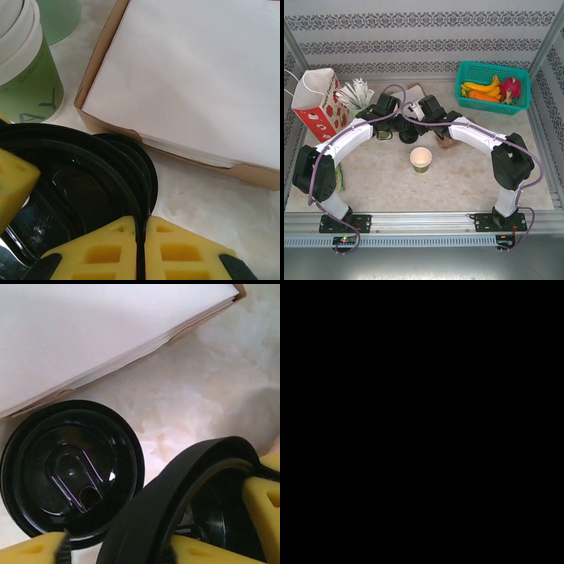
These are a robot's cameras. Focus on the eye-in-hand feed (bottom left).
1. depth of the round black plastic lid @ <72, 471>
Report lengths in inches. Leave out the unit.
7.9
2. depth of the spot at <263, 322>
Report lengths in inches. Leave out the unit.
12.5
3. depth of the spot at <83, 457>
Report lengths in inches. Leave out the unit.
8.0
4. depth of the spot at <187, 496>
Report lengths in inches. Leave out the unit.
3.3
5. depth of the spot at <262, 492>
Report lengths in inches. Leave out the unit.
4.2
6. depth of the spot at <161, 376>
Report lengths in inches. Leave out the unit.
10.3
